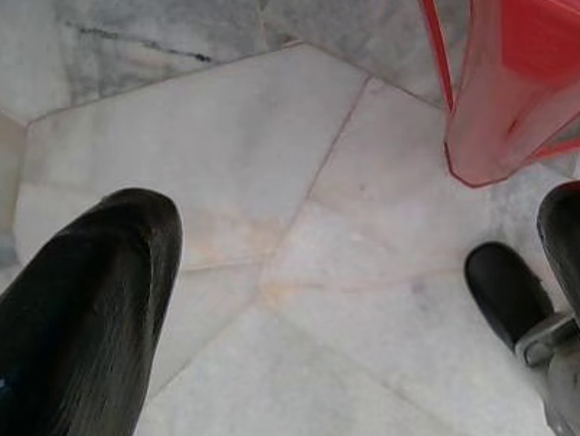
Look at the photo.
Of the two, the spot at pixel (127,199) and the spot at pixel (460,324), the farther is the spot at pixel (460,324).
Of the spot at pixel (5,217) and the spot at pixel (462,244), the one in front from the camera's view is the spot at pixel (462,244).
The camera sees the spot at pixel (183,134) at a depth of 29.6 inches.
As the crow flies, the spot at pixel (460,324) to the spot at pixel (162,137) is 17.0 inches.
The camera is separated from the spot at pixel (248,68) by 28.4 inches.
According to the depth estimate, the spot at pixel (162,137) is 29.9 inches from the camera.
